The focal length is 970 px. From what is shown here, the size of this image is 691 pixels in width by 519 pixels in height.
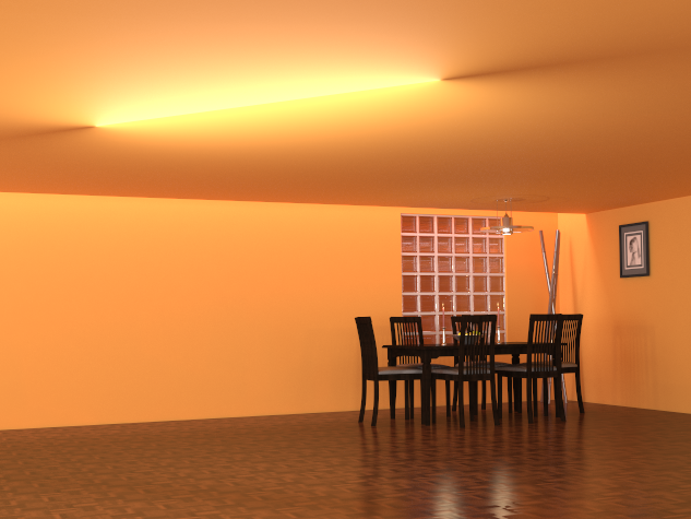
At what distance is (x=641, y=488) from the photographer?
426 centimetres

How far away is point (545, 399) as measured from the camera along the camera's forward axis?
24.8ft

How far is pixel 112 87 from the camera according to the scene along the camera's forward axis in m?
3.93

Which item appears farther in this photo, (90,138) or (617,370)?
(617,370)

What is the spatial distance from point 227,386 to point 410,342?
1544 millimetres

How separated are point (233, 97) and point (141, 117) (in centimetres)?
59

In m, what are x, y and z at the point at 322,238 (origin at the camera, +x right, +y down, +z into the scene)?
(-0.19, -0.18, 8.26)

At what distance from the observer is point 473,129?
4.88 m

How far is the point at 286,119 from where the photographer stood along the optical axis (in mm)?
4578

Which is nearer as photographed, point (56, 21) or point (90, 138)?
point (56, 21)

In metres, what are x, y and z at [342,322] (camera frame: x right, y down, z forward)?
(-0.03, 0.54, 8.29)

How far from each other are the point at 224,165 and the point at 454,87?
7.21ft

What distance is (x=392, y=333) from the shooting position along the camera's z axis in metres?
7.90

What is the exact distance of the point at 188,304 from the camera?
7769mm

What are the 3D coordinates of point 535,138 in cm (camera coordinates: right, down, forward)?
(100, -64, 513)

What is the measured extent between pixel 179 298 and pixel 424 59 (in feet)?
15.1

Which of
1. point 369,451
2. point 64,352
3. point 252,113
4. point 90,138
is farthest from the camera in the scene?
point 64,352

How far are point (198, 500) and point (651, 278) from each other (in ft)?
16.7

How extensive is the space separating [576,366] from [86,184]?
404 cm

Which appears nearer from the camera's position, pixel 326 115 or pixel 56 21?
pixel 56 21

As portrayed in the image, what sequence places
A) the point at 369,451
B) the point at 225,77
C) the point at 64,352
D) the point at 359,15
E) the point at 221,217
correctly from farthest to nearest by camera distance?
the point at 221,217
the point at 64,352
the point at 369,451
the point at 225,77
the point at 359,15

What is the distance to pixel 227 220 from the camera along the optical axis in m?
7.94

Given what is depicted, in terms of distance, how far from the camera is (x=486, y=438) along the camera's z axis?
617cm
